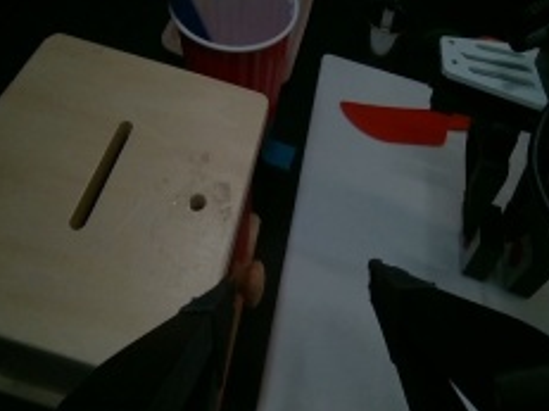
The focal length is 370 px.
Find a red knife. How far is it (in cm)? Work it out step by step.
Pixel: (407, 122)
Edges: (401, 144), (404, 108)
Span in the image = sqrt((404 - 401)**2 + (144 - 108)**2) = 36 px
Actual span ~ 3.8 cm
Distance = focal length * actual span / span in the image = 370 * 3.8 / 36 = 39.1 cm
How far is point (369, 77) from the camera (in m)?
0.42
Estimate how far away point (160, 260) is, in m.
0.17
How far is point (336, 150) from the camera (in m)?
0.37
